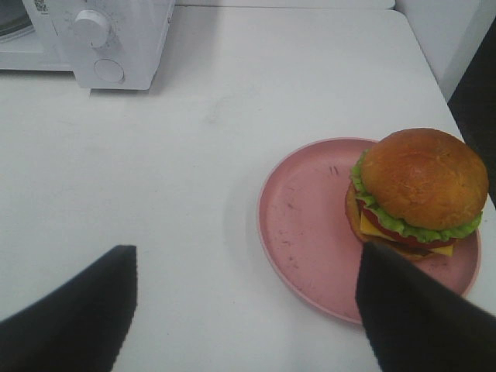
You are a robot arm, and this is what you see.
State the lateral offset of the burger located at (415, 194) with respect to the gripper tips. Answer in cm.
Right 13.1 centimeters.
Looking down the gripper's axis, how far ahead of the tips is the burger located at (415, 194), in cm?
16.8 centimeters.
